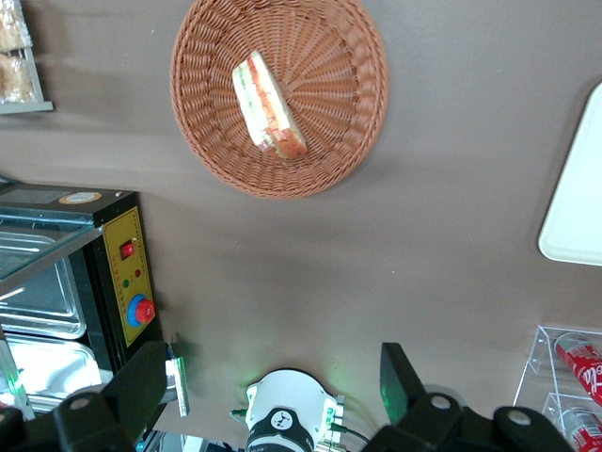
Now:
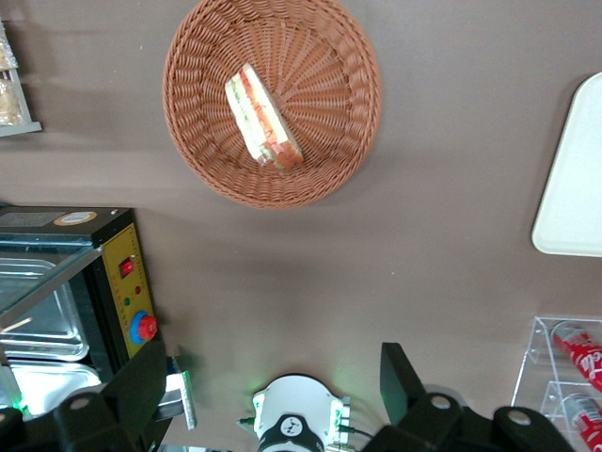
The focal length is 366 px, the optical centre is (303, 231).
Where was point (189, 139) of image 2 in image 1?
[194, 125]
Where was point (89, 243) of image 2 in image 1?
[91, 222]
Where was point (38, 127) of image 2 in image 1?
[49, 107]
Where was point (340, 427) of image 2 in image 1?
[333, 425]
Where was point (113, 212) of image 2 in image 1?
[117, 194]
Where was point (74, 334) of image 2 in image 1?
[73, 313]
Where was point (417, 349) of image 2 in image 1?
[414, 352]
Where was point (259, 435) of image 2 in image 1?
[249, 427]
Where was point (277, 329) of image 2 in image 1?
[273, 321]
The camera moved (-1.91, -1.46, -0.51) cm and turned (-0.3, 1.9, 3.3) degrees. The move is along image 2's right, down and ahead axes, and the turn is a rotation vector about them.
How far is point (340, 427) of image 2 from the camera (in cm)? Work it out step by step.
Match in image 1: (333, 425)
Lens distortion: small
Without the rotation = (333, 425) rotated by (0.3, -1.9, -3.3) degrees = (332, 420)
Parallax in x = 332 - 340 = -8 px, too small to triangulate
Estimated depth ~ 76.3 cm
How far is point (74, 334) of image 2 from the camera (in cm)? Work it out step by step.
Match in image 1: (73, 313)
Lens distortion: small
Without the rotation = (73, 313) rotated by (0.3, -1.9, -3.3) degrees = (61, 326)
Parallax in x = 61 - 74 = -13 px
Pixels from centre = 61 - 303 = -242 px
Depth = (focal length * move right - pixels from centre * move ahead) / parallax = (366 * (-1.91) - (-242) * (-0.51)) / (-13) = (-699.06 - 123.42) / (-13) = -822.48 / (-13) = 63.3 cm
